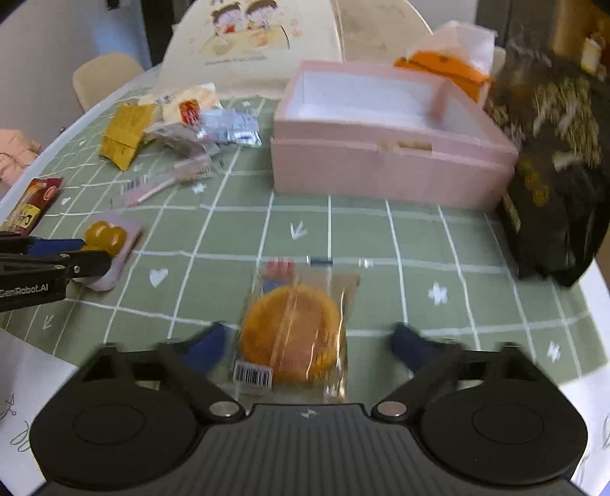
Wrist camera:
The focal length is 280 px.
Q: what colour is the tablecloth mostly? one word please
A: green
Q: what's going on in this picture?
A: a robot gripper is over a table with a checked cloth, with a wrapped round snack between its fingers and an open box and other packets further back.
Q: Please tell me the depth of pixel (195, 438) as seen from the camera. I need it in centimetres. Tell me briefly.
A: I'd say 4.7 centimeters.
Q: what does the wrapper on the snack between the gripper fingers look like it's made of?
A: it looks like clear plastic.
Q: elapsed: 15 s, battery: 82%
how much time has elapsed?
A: 15 seconds
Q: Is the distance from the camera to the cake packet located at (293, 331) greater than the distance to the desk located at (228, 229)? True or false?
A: false
